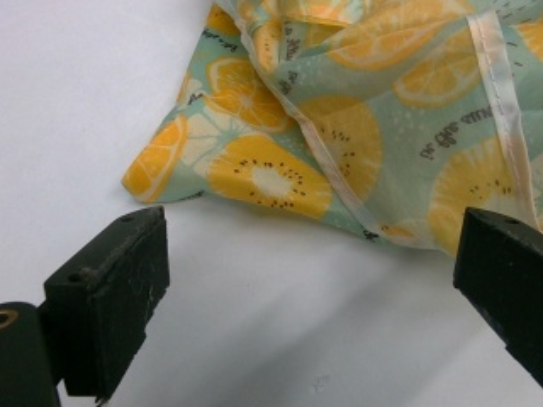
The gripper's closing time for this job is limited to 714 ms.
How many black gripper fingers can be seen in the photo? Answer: Two black gripper fingers can be seen.
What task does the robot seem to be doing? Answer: It seems to be reaching with an open gripper to pick up the patterned fabric item.
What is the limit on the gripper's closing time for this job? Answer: 714 ms
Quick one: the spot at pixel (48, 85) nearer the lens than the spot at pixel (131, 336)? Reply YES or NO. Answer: NO
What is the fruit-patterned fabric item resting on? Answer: A plain white surface
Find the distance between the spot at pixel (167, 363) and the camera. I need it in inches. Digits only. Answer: 5.4
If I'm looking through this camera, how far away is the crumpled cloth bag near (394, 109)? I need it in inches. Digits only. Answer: 4.8
